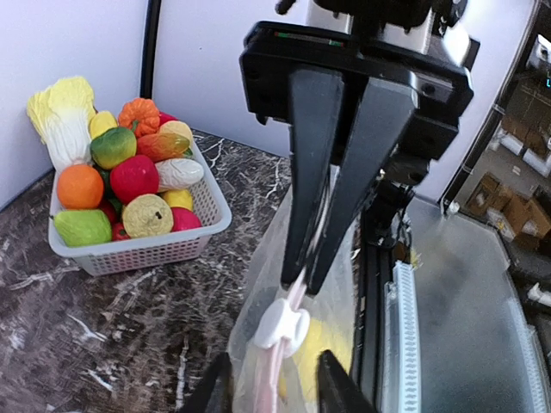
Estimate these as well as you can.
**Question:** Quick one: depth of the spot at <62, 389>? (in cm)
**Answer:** Approximately 25.9 centimeters.

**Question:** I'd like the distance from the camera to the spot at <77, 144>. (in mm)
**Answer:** Close to 382 millimeters.

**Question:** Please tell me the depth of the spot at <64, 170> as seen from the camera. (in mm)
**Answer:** The depth is 357 millimeters.

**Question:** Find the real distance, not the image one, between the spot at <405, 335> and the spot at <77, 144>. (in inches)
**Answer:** Estimated: 24.5 inches.

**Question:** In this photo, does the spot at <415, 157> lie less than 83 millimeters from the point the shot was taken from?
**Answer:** no

